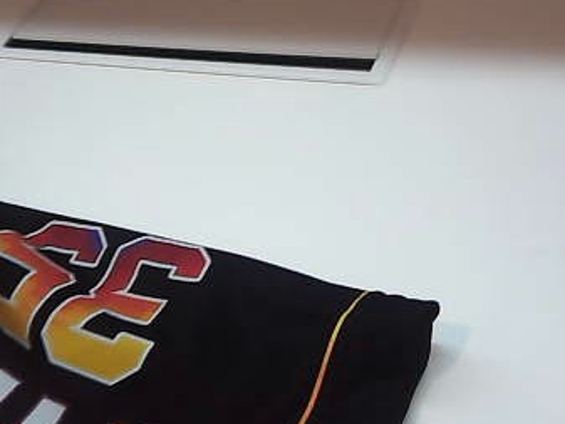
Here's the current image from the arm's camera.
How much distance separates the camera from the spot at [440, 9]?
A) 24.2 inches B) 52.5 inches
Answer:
A
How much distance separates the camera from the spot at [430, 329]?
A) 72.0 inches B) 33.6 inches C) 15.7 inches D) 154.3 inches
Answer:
C
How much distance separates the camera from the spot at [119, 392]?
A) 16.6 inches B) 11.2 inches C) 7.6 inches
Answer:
A
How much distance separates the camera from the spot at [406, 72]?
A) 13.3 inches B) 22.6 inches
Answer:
B
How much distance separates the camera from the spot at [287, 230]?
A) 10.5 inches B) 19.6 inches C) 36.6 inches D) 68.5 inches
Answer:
B
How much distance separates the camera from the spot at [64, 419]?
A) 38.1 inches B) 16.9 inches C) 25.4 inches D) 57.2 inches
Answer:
B
